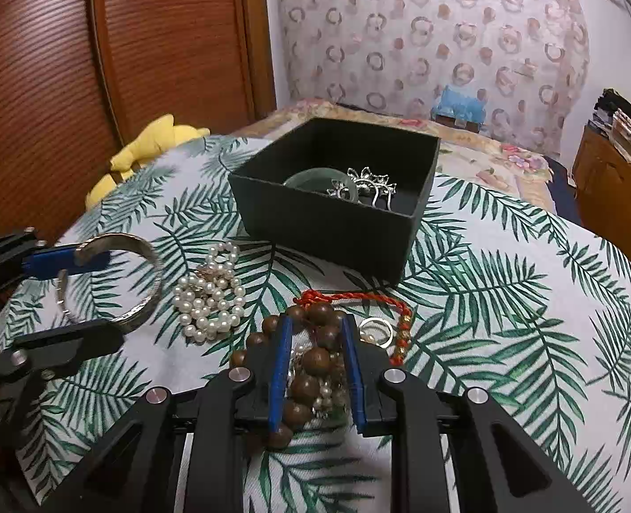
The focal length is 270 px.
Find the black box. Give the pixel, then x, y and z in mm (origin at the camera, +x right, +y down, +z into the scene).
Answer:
(331,218), at (9, -22, 159)

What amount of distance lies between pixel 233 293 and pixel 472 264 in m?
0.173

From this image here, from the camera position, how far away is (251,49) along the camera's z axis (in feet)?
3.383

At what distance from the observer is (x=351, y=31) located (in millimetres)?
1461

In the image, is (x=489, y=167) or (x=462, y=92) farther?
(x=462, y=92)

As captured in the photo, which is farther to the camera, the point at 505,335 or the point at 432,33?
the point at 432,33

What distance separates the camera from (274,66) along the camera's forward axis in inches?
74.03

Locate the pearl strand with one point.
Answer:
(209, 293)

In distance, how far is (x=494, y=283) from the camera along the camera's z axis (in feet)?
0.545

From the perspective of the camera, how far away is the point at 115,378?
133 millimetres

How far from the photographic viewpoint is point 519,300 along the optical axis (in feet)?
0.502

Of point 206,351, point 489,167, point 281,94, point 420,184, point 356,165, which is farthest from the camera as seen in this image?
point 281,94

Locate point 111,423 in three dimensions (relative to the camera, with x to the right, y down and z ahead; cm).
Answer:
(-12.8, 10.4, 11.1)

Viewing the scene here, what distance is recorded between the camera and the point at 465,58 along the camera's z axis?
49.54 inches

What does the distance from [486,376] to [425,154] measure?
183 mm

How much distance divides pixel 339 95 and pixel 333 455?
88.11 inches

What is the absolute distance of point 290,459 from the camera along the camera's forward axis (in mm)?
106

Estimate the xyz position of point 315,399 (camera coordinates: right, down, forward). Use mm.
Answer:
(0, 66, 115)

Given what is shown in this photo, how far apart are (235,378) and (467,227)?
8.38 inches
